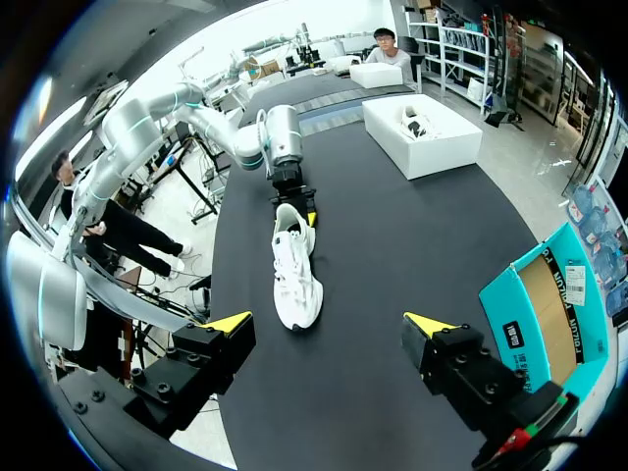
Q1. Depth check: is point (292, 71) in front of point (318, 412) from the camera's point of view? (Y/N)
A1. N

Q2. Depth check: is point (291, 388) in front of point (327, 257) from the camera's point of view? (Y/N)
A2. Y

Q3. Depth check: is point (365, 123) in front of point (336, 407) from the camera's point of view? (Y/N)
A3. N

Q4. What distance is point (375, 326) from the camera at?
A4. 401 millimetres

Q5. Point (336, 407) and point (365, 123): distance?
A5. 969 millimetres

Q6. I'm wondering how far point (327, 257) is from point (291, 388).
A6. 327 millimetres

